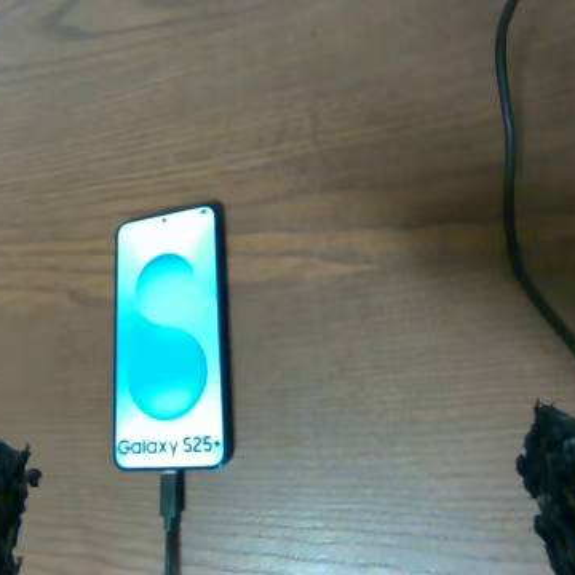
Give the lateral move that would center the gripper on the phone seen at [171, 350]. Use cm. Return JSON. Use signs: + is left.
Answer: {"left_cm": 5}
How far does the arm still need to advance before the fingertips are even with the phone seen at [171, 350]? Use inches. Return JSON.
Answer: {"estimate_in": 8}
